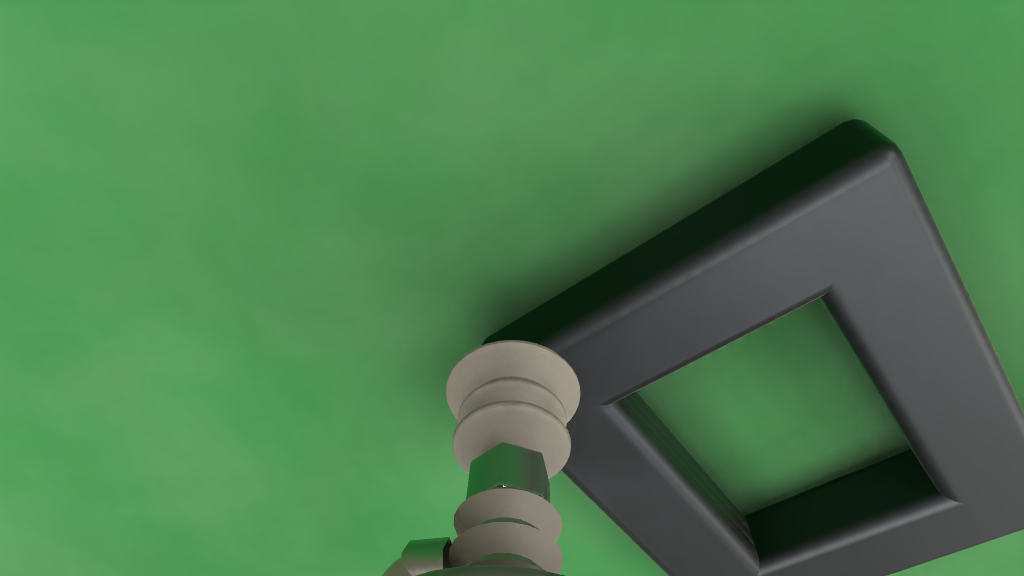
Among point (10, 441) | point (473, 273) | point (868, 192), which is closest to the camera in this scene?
point (868, 192)

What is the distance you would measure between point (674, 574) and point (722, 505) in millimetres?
20

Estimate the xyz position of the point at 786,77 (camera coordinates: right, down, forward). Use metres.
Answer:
(0.044, -0.034, 0.102)

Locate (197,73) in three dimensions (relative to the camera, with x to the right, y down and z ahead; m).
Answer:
(-0.052, -0.035, 0.105)

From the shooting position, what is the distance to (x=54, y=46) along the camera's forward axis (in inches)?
4.07

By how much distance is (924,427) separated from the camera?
11.9cm

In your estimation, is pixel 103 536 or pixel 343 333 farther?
pixel 103 536

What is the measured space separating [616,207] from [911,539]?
0.10 m

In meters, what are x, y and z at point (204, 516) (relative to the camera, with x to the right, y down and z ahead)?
(-0.081, 0.060, 0.167)

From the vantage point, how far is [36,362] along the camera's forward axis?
0.460 feet

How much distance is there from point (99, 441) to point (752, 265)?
15.2 cm

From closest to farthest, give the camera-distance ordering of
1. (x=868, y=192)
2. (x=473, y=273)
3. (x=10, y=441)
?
(x=868, y=192) < (x=473, y=273) < (x=10, y=441)

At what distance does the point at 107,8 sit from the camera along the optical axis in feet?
0.33

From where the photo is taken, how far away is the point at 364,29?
0.329 feet

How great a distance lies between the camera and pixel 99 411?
14.8 centimetres

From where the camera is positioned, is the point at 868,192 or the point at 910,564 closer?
the point at 868,192

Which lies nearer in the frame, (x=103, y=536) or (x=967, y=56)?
(x=967, y=56)

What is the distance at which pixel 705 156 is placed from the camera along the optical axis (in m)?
0.11

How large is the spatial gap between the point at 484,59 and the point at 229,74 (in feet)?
0.14

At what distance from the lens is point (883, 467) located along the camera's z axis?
0.14 meters

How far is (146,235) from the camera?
12.2cm

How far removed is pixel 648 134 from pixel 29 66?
103 millimetres

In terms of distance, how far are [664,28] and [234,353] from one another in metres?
0.11
